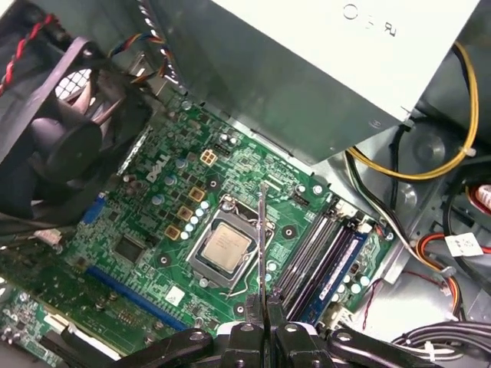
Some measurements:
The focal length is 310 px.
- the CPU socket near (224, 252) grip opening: 46mm
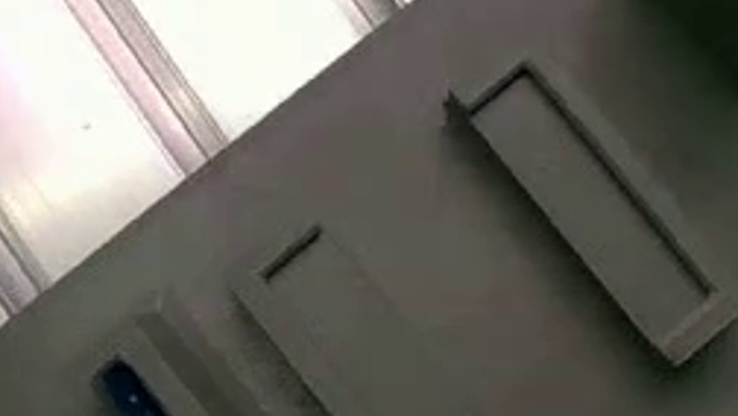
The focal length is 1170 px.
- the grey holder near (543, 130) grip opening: 17mm
